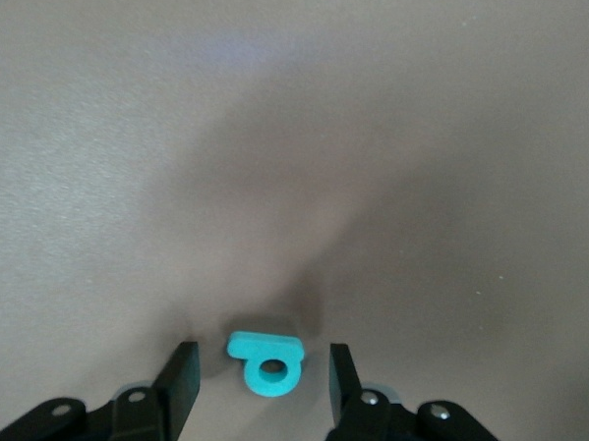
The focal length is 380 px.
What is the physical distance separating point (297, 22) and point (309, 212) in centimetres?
7.5

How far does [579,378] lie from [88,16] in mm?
271

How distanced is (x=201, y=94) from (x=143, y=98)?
0.022m

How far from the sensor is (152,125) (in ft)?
0.478

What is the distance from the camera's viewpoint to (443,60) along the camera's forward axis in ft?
0.517

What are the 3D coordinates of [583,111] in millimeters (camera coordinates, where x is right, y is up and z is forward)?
(128, 48, 169)

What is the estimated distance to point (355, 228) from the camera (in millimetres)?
162

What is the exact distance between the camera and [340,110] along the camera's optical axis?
15.5cm

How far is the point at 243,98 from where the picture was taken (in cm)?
14.9

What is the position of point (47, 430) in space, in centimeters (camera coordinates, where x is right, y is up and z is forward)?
(-6.4, -5.5, 9.7)

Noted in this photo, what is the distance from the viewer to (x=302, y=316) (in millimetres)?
164

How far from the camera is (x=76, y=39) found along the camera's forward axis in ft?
0.453

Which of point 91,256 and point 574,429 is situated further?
point 574,429

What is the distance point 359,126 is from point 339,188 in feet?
0.087

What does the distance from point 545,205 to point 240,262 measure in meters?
0.140

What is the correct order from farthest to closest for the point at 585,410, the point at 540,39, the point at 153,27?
the point at 585,410
the point at 540,39
the point at 153,27

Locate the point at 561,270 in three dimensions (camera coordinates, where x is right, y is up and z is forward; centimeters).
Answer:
(12.6, -2.4, 17.9)

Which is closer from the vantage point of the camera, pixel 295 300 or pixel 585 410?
pixel 295 300

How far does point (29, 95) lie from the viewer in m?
0.138

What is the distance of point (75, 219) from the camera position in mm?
146

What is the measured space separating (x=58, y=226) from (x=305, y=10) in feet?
0.418

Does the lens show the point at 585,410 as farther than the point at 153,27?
Yes

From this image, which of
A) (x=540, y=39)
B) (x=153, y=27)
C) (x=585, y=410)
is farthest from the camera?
(x=585, y=410)
